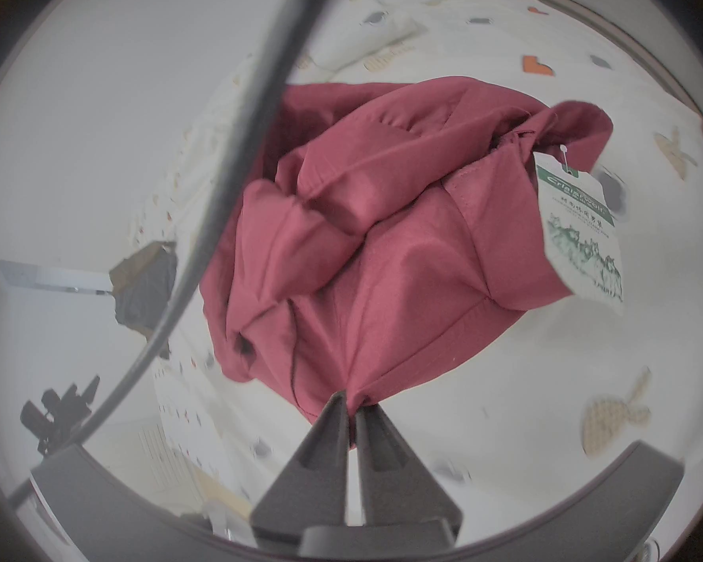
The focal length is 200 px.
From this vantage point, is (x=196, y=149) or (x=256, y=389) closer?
(x=256, y=389)

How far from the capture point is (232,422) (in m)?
0.31

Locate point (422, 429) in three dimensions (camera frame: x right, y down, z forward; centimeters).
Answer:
(6.2, 13.1, 15.1)

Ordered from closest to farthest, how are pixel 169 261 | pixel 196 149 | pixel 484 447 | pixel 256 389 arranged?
pixel 484 447 < pixel 256 389 < pixel 196 149 < pixel 169 261

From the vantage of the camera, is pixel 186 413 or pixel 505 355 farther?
pixel 186 413

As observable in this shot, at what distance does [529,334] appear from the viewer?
120mm

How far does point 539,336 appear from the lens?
4.55 inches

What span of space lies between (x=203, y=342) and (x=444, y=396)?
0.47 meters

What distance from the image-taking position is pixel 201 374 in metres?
0.39

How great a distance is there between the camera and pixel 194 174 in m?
0.48

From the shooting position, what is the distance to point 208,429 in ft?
1.23

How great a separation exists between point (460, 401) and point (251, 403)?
0.985 feet

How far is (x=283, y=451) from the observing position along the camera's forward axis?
233 millimetres

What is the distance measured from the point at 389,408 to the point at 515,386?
11.0cm

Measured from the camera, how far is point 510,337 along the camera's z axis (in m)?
0.13

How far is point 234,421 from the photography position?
302 mm

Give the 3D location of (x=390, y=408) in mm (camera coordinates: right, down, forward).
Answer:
(36, 118, 168)

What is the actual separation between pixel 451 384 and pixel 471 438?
0.05 metres

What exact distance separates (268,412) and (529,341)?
322mm

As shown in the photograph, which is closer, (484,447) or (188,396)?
(484,447)

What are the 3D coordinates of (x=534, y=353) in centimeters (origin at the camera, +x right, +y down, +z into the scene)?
(13.7, 5.4, 11.6)

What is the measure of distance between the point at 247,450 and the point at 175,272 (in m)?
0.59

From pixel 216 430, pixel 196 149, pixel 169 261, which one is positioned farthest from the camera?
pixel 169 261
